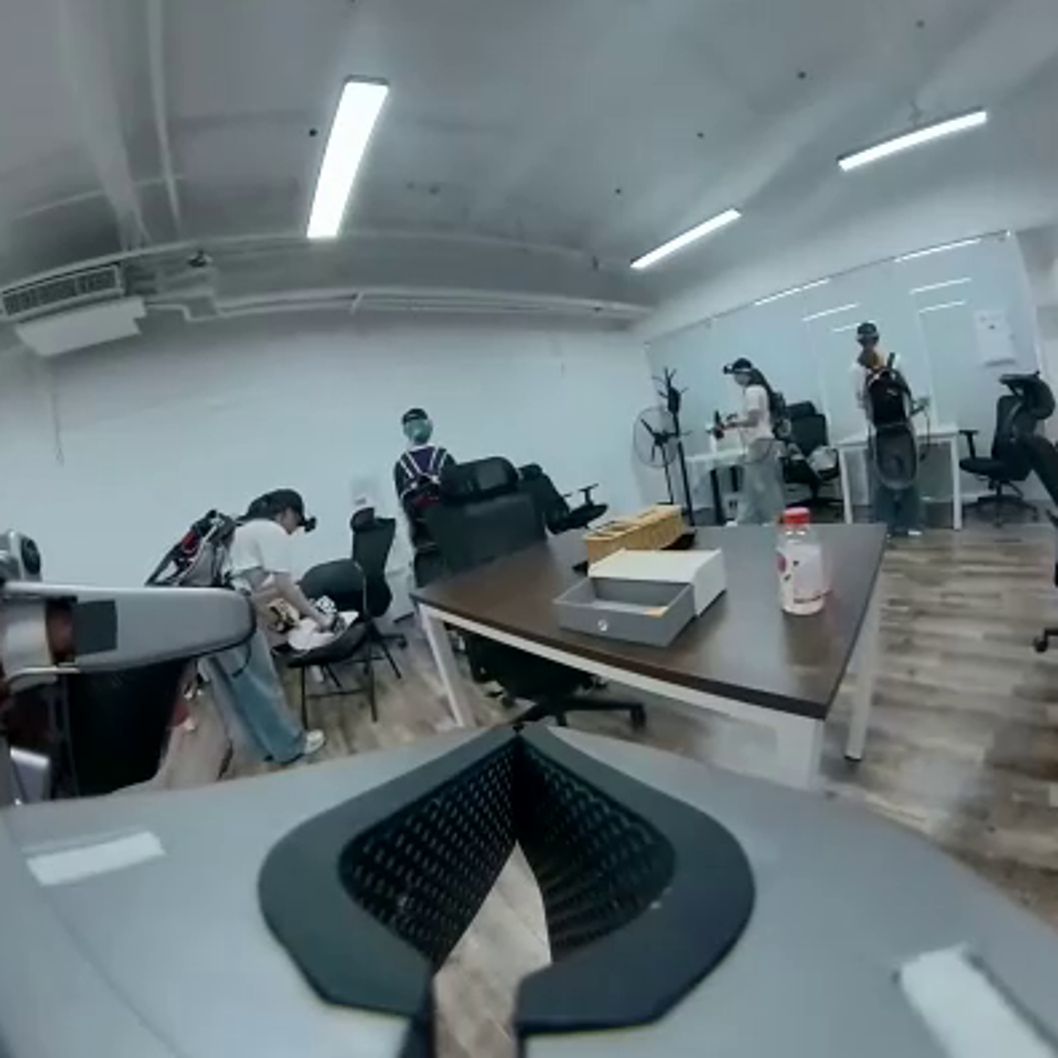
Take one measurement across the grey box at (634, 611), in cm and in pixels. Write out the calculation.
Physical size ~ 25.4 cm
Edges: (554, 605), (692, 616)
Size in pixels = sqrt((692 - 554)**2 + (616 - 605)**2) = 138 px
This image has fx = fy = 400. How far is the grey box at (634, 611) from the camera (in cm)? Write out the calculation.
Depth = focal length * physical size / size in pixels = 400 * 25.4 / 138 = 73.6 cm
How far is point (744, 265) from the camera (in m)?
3.65
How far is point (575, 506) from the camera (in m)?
4.41
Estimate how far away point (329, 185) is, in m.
1.64
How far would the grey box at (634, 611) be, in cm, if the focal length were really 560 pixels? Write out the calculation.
Depth = focal length * physical size / size in pixels = 560 * 25.4 / 138 = 103.1 cm
